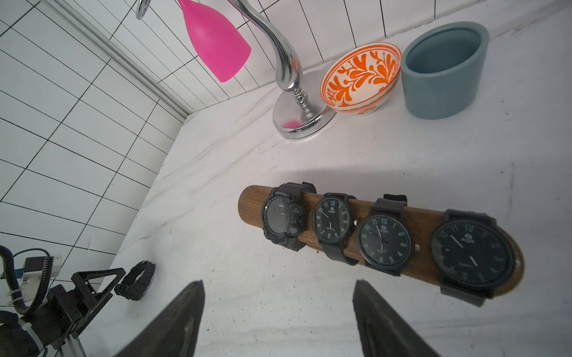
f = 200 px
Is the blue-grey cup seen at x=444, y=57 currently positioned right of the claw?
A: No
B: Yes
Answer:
B
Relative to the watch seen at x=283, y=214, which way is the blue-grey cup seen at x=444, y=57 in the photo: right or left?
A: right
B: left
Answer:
A
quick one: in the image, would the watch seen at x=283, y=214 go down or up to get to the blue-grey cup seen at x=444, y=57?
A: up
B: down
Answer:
A
